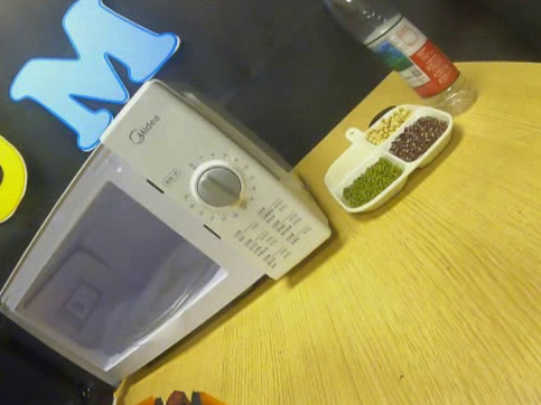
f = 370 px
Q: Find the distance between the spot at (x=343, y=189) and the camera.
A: Close to 40.9 centimetres.
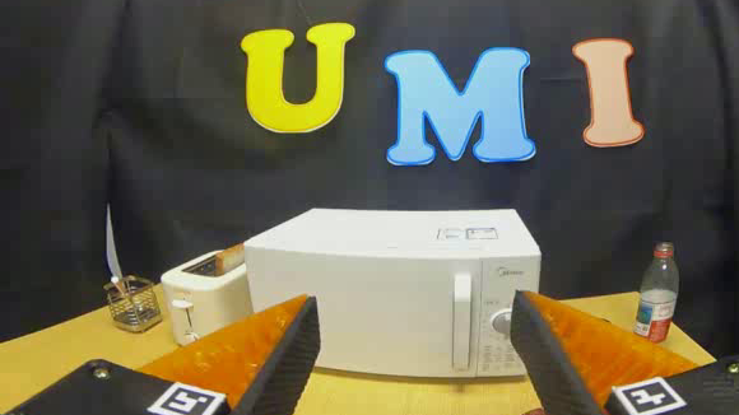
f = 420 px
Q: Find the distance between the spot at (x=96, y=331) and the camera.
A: Close to 63.9 centimetres.
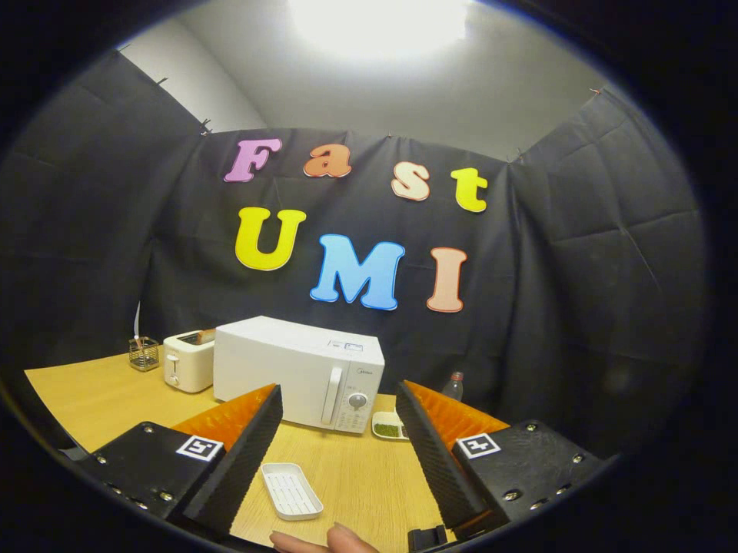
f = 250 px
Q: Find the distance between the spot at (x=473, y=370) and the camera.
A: Close to 90.0 centimetres.
